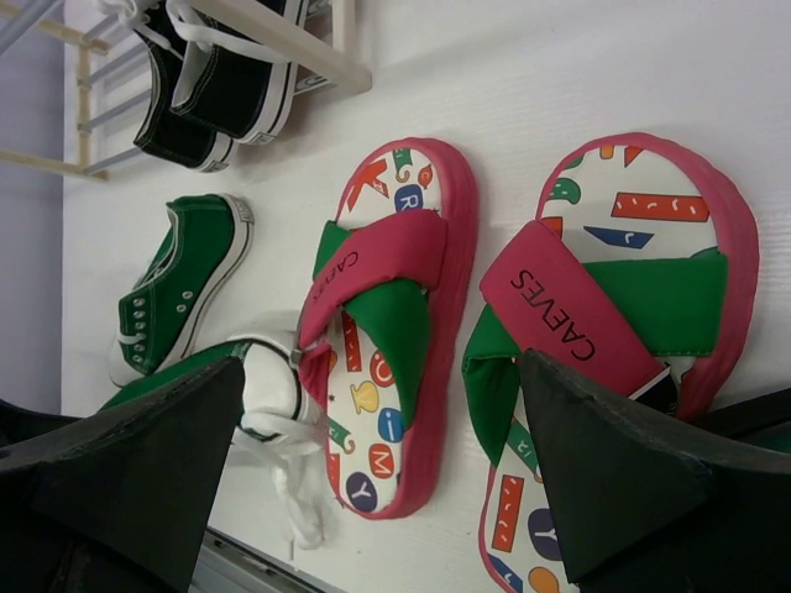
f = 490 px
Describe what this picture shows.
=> A gripper's two dark jaws reach over a pale surface holding a pair of pink and green slippers and a green sneaker, with black sneakers on a rack at the top left.
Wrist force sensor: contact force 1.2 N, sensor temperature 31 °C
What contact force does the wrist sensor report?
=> 1.2 N
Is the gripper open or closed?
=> The gripper is open, with a wide gap between its two dark jaws.
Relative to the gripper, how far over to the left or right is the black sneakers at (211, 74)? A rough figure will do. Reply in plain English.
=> From here, 123 mm left.
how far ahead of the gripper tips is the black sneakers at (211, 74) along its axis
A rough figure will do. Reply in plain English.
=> It's 257 mm.
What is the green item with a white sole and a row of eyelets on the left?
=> It is a green canvas sneaker lying on its side.
